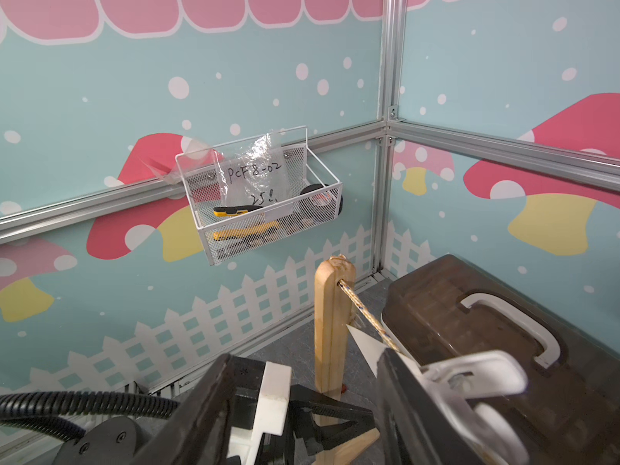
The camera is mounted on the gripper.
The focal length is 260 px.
Report the point-to-point distance between the point at <433, 194> and the point at <455, 234>. Measure in cm. Digits only. Answer: 9.8
Which has the larger depth value, the point at <495, 87> or the point at <419, 157>? Answer: point at <419, 157>
In this image, which is closer: the point at <2, 440> or the point at <564, 187>? Answer: point at <564, 187>
Between the point at <2, 440> and the point at <564, 187>, what's the distance (cm)? Digits only. Answer: 110.2
What's farther from the viewpoint: the point at <171, 168> or the point at <455, 234>? Answer: point at <455, 234>
the depth at the point at <433, 194> (cm)? Digits only. Answer: 61.7
